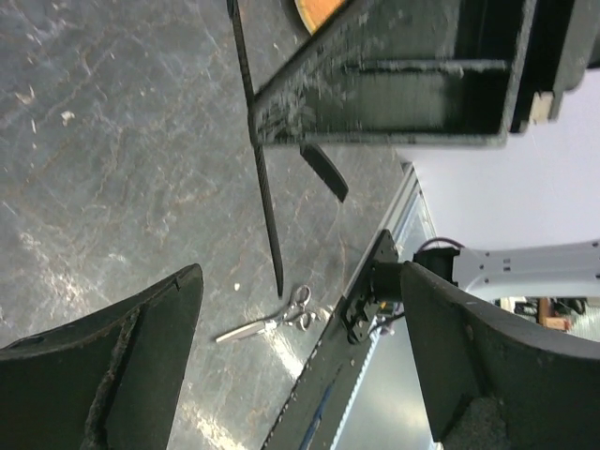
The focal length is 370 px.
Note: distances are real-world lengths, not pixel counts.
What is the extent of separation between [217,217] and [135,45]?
15.9 cm

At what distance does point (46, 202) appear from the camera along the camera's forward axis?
239mm

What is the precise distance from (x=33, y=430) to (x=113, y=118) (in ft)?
0.873

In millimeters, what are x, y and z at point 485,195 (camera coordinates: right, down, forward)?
(371, -64, 754)

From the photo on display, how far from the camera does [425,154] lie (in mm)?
755

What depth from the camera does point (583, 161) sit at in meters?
0.630

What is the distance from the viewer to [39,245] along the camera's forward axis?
23.5 centimetres

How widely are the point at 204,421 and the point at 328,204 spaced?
11.86 inches

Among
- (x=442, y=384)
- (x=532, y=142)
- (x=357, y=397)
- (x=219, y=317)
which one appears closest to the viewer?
(x=442, y=384)

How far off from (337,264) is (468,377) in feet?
1.421

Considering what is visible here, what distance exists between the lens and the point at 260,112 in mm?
112

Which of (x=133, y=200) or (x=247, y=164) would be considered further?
(x=247, y=164)

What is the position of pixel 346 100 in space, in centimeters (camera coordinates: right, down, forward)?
(1.3, -3.9, 11.4)

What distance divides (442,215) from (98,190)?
2.404 feet

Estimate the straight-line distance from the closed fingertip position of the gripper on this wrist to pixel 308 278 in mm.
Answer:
320

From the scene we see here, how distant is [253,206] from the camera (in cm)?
39.4

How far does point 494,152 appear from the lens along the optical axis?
0.688m

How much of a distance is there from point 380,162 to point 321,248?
9.63 inches

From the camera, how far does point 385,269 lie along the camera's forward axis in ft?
1.846

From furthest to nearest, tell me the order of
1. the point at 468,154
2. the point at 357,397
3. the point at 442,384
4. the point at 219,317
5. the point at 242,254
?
1. the point at 468,154
2. the point at 357,397
3. the point at 242,254
4. the point at 219,317
5. the point at 442,384

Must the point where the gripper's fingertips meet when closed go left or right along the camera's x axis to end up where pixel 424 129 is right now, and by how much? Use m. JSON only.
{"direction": "right", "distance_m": 0.040}

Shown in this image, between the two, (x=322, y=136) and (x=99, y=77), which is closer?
(x=322, y=136)

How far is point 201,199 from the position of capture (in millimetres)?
340

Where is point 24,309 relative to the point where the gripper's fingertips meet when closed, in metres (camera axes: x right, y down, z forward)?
(-0.173, 0.033, 0.077)

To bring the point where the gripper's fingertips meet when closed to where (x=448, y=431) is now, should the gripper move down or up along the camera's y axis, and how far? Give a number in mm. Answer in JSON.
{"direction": "down", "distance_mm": 39}

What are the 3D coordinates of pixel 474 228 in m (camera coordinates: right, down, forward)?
(0.380, 0.004, 0.822)

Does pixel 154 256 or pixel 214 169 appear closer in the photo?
pixel 154 256
